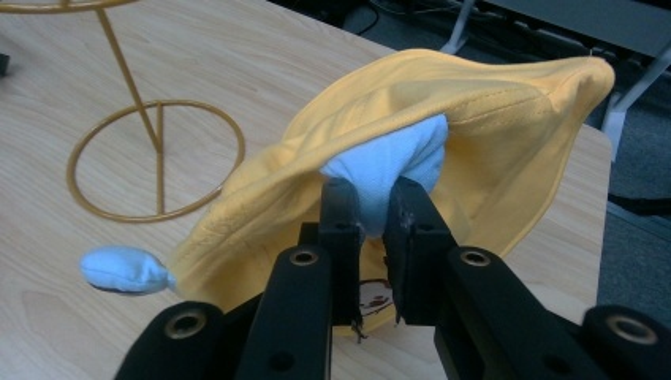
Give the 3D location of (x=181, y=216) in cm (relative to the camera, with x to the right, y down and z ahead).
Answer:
(-13.3, 2.3, 29.8)

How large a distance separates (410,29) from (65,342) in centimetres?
188.9

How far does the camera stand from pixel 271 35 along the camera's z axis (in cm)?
49.0

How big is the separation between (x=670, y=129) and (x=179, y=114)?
189.2 centimetres

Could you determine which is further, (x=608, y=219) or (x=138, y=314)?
(x=608, y=219)

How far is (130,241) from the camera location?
0.279 m

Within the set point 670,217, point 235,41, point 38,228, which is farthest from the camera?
point 670,217

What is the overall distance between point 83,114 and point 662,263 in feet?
4.739

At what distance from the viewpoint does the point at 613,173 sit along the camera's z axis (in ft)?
4.078

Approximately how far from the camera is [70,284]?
0.255 meters

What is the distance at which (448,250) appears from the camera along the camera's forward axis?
7.4 cm

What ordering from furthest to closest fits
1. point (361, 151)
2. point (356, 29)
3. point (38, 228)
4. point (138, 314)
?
point (356, 29)
point (38, 228)
point (138, 314)
point (361, 151)

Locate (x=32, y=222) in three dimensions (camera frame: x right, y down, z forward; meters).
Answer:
(-0.250, 0.027, 0.282)

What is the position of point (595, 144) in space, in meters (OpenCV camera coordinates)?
(0.308, -0.053, 0.403)

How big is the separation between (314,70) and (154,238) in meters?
0.283

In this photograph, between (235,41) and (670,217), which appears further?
(670,217)

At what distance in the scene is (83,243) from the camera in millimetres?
275

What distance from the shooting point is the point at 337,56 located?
0.471 meters

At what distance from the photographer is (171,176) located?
1.059 ft

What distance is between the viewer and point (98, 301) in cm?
24.9

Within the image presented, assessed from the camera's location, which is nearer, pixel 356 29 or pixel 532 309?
pixel 532 309

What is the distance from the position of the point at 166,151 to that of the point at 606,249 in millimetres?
1243

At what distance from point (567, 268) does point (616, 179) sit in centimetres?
123.5
